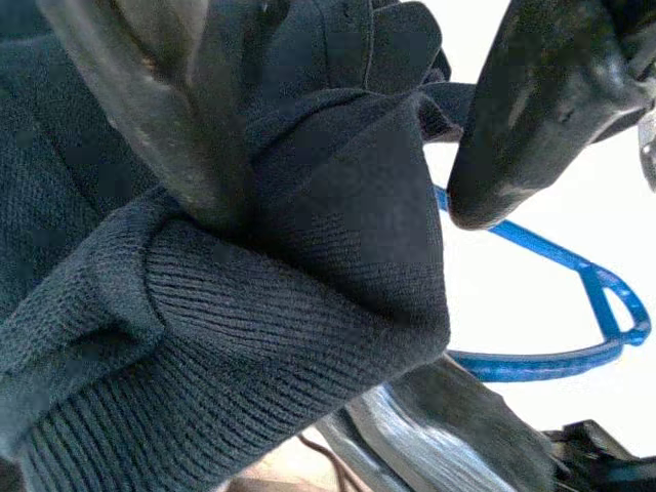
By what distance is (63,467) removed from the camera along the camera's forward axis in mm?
61

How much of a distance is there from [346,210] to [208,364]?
37 millimetres

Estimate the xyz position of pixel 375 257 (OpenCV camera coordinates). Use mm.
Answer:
(9, 4, 79)

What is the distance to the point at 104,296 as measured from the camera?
0.069 m

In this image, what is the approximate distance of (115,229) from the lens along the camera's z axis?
0.069 meters

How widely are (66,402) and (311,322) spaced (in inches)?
1.57

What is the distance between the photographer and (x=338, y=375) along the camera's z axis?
6.8cm

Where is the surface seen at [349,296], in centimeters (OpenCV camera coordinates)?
(0.4, 1.1, 7.9)

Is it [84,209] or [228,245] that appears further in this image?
[84,209]

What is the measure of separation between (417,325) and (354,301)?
0.013 m

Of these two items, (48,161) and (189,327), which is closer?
(189,327)

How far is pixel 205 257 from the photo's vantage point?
0.068 m

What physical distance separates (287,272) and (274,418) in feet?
0.078

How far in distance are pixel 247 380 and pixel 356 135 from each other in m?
0.052

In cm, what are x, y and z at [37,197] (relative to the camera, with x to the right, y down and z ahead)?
(-6.8, -1.0, 9.6)

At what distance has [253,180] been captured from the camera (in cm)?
8.0

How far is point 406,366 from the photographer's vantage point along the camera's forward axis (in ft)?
0.248

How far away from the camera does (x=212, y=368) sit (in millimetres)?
68

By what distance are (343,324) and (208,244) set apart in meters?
0.027

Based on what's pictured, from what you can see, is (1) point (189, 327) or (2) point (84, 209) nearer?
(1) point (189, 327)

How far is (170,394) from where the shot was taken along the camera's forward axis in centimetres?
6.8
